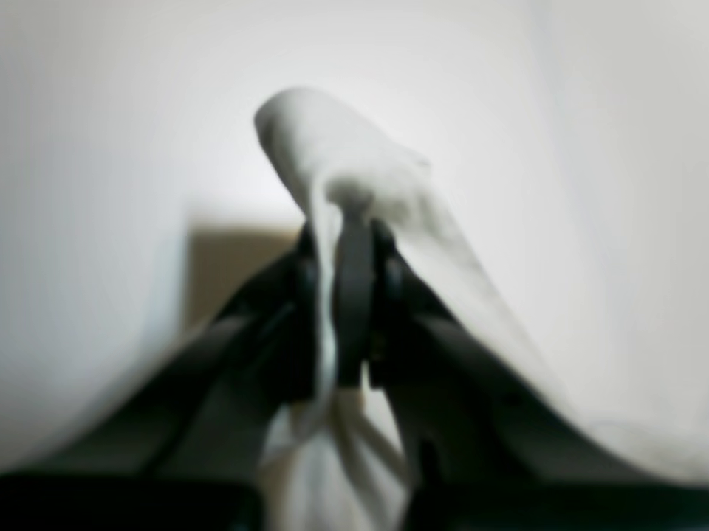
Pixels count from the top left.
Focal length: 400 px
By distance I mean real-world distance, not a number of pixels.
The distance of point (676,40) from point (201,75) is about 326 mm.
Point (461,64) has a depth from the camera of 228 mm.
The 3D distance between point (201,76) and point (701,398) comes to 351 mm.
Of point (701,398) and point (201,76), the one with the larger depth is point (701,398).
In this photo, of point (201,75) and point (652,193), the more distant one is point (652,193).
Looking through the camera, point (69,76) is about 161 mm away.
